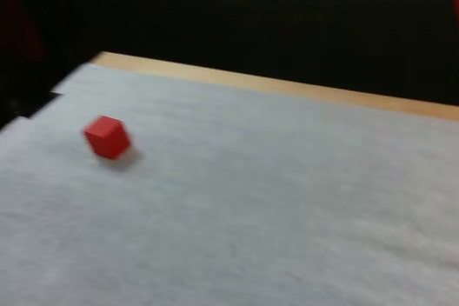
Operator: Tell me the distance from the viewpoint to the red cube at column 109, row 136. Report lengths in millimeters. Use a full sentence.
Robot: Seen from the camera, the red cube at column 109, row 136 lies at a depth of 707 mm.
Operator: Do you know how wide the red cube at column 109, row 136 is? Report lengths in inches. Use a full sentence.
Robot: The breadth of the red cube at column 109, row 136 is about 2.0 in.
